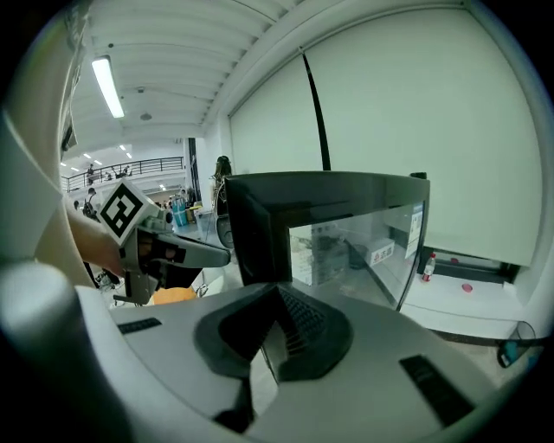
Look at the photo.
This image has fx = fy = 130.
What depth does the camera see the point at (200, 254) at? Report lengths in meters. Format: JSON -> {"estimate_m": 0.163}
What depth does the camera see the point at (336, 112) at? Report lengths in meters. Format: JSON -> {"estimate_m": 0.843}
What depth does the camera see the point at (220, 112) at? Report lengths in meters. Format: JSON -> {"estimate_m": 1.845}
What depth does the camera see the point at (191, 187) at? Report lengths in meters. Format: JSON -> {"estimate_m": 5.234}
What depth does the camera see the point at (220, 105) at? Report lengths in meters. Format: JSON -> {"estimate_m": 1.724}
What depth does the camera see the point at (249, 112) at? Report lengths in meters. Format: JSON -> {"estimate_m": 1.556}
